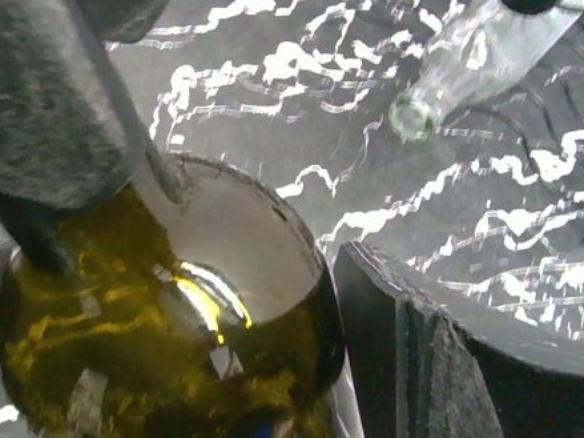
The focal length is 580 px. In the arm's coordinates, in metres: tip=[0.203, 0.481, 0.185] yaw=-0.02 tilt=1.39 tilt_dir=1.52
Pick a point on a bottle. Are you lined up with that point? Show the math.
Bottle: pixel (170, 346)
Where the gripper would land if it went straight down: (178, 254)
Gap right in the image ≈ -0.006 m
Gap up in the image ≈ -0.034 m
Image right, in the arm's axes = (cos(yaw), sin(yaw)) = (cos(-0.02), sin(-0.02)) = (1.000, -0.020)
Image up, in the arm's axes = (-sin(yaw), cos(yaw)) = (0.020, 1.000)
Move = gap right × image right + gap up × image up = -0.006 × (1.000, -0.020) + (-0.034) × (0.020, 1.000) = (-0.007, -0.034) m
Target = tip + move = (0.203, 0.481) + (-0.007, -0.034) = (0.196, 0.447) m
Distance to move = √((-0.007)² + (-0.034)²) = 0.035 m
Lined up (within 0.02 m)? 0.035 ≥ 0.02, so no
